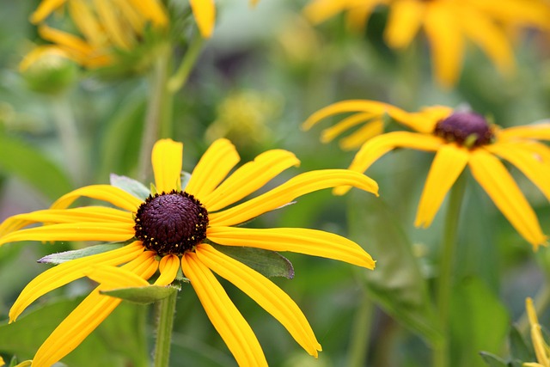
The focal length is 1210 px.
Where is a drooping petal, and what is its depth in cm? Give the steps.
Position in the image: (294, 242)
Endpoints: (206, 230), (371, 258)
Span in the image = √((371 - 206)² + (258 - 230)²) = 167 px
Actual span ≈ 3.4 cm
Depth = focal length × actual span / span in the image = 1210 × 3.4 / 167 = 24.6 cm
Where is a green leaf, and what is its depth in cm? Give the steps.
Position in the image: (393, 266)
Endpoints: (357, 192), (432, 344)
Span in the image = √((432 - 357)² + (344 - 192)²) = 169 px
Actual span ≈ 4.3 cm
Depth = focal length × actual span / span in the image = 1210 × 4.3 / 169 = 30.8 cm
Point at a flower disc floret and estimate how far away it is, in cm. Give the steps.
Position in the image: (171, 223)
Endpoints: (134, 226), (207, 219)
Span in the image = √((207 - 134)² + (226 - 219)²) = 73 px
Actual span ≈ 1.5 cm
Depth = focal length × actual span / span in the image = 1210 × 1.5 / 73 = 24.9 cm
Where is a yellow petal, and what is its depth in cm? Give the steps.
Position in the image: (291, 193)
Endpoints: (210, 219), (372, 180)
Span in the image = √((372 - 210)² + (219 - 180)²) = 167 px
Actual span ≈ 3.5 cm
Depth = focal length × actual span / span in the image = 1210 × 3.5 / 167 = 25.4 cm
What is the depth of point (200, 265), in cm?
24.5
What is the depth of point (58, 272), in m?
0.237
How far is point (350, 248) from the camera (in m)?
0.242
